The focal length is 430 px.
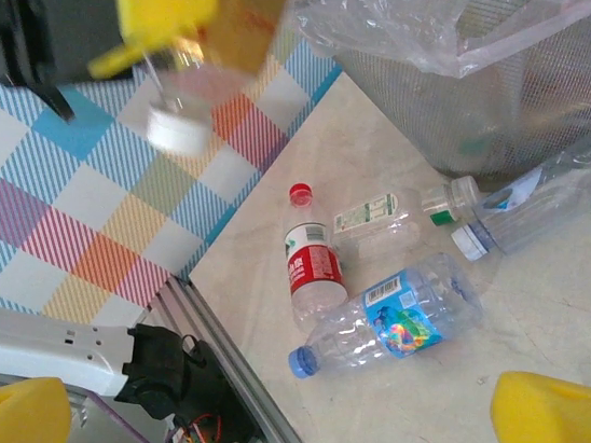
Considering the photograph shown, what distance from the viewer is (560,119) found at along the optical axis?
36.4 centimetres

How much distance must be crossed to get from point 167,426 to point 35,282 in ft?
1.090

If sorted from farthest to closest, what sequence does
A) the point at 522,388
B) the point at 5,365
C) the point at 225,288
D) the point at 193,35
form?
the point at 225,288
the point at 5,365
the point at 193,35
the point at 522,388

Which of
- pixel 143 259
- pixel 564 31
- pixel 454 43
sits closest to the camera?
pixel 454 43

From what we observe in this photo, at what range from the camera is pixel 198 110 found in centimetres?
20.0

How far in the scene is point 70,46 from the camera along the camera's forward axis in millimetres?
157

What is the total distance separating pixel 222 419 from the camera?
1.653 feet

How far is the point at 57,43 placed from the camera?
0.516 ft

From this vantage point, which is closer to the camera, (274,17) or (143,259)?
(274,17)

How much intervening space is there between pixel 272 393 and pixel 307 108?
0.559m

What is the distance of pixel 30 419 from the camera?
0.076 m

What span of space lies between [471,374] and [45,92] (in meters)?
0.372

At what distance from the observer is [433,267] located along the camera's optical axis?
0.377m

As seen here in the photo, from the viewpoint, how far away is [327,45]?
34.2 cm

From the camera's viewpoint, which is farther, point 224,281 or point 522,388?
point 224,281

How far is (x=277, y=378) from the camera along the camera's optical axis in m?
0.501

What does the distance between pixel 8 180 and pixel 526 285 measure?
2.265 feet

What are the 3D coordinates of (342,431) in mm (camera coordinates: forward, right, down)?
(413, 46, 208)

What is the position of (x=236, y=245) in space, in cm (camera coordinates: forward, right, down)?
(71.3, -10.0, 4.1)

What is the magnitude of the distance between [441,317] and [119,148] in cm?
56.5

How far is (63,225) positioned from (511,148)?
2.127ft

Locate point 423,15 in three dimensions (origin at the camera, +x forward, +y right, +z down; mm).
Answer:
(277, 81, -130)

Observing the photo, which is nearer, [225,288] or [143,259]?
[225,288]
